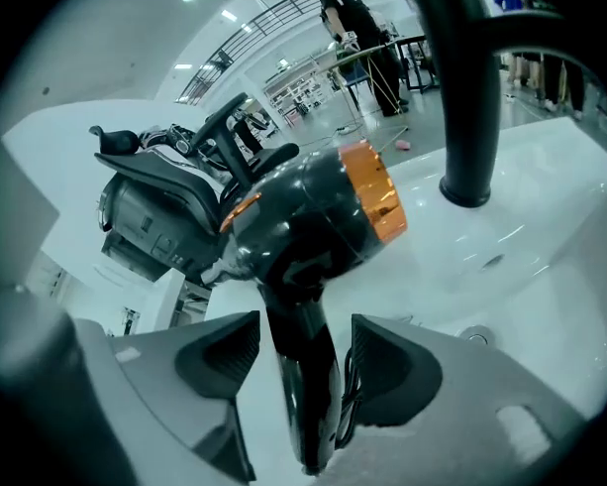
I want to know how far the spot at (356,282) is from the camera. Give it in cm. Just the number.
11.5
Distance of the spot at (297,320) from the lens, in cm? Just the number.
7.6
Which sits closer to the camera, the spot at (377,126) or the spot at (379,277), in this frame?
spot at (379,277)
